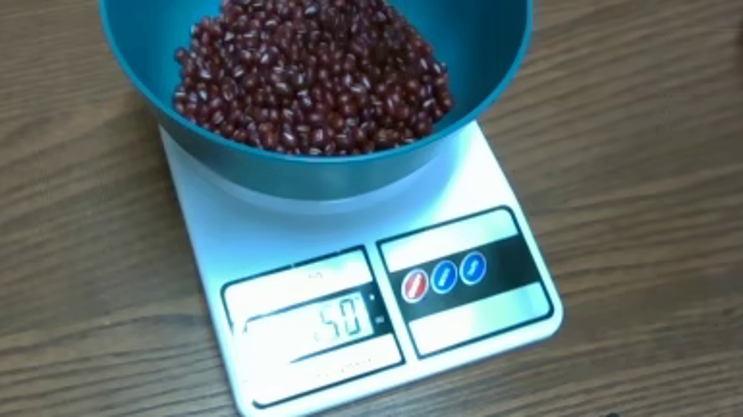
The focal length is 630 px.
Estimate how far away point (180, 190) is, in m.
0.29
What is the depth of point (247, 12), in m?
0.30
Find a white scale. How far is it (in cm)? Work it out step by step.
Pixel: (373, 288)
Opposite edges: (203, 283), (513, 195)
Size in the image = √((513 − 203)² + (283 − 195)²) = 322 px
Actual size ≈ 15.1 cm
Depth = focal length × actual size ÷ size in the image = 630 × 15.1 ÷ 322 = 29.5 cm
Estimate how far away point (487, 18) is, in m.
0.27
